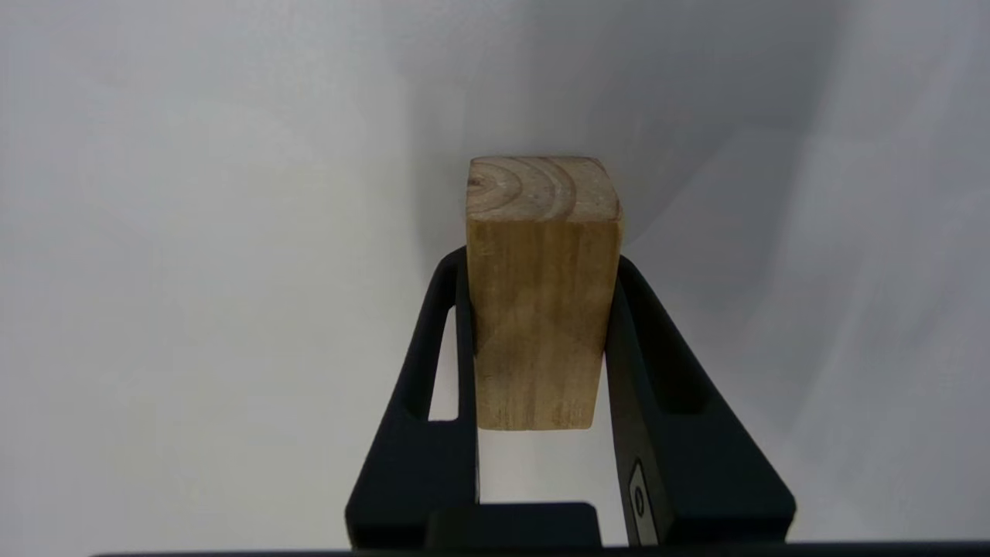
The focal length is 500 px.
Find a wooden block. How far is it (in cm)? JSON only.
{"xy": [542, 294], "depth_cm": 10.1}
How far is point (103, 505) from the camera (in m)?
0.234
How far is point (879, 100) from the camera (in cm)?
9.9
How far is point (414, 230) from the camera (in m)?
0.129
